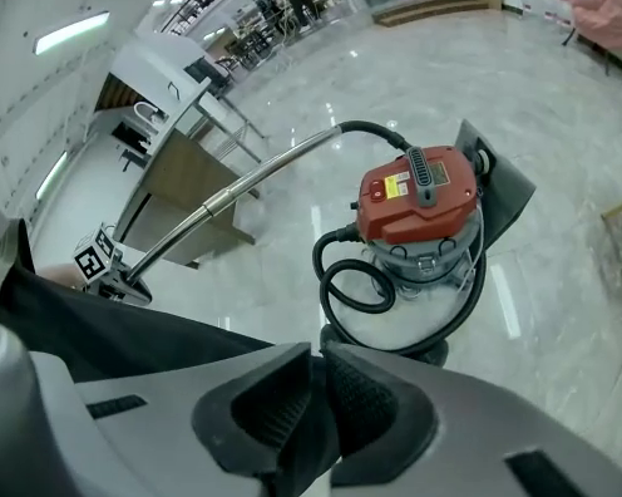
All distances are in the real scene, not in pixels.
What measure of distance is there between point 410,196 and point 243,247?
1138 millimetres

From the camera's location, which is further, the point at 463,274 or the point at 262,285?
the point at 262,285

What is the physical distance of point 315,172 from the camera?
1.172 m

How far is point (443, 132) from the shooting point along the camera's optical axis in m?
0.806

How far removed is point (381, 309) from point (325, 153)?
3.371 feet

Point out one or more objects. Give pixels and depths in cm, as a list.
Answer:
- red-topped vacuum cleaner (416,195): 34.8 cm
- black hose (320,264): 69.8 cm

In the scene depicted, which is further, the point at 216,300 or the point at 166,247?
the point at 216,300

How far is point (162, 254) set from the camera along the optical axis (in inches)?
14.09

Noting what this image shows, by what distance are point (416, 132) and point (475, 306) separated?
93.7 centimetres

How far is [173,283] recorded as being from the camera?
173.8 centimetres

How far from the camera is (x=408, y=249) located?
39.6 centimetres

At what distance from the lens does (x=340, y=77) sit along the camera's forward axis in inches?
60.79

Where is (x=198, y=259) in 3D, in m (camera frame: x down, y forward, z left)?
(0.093, 1.581, 1.012)

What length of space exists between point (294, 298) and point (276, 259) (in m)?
0.267

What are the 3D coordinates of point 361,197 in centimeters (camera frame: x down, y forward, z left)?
(-12.3, 44.2, -12.2)

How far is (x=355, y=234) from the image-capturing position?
563mm

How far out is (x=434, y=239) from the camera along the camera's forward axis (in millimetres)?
362

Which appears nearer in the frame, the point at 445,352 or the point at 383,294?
the point at 445,352
